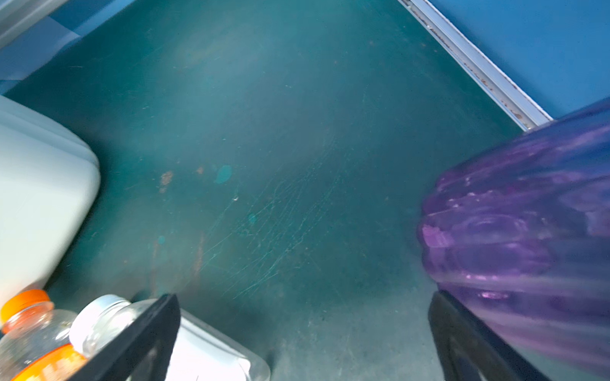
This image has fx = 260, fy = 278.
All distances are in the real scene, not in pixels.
The distance of the point at <118, 167> from the point at <412, 298> is about 32.3 cm.
Behind the point at <359, 265>, at a greater camera distance, sits the point at <206, 85>, by 7.5 cm.
The vector from the point at <273, 272> to the point at <36, 168> has a length of 22.2 cm.
